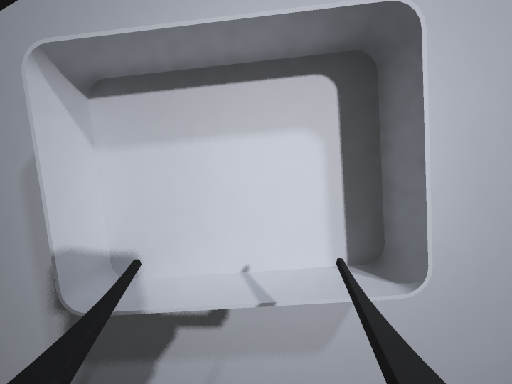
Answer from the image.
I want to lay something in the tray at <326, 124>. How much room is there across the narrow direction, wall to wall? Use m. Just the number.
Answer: 0.181
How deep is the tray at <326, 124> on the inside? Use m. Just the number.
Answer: 0.045
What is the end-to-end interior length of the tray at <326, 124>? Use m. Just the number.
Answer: 0.248
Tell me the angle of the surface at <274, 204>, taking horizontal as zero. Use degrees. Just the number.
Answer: 0
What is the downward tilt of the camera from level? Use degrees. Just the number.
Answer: 85
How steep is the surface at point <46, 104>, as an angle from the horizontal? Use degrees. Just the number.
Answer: 90
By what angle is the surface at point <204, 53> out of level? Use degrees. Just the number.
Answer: 90
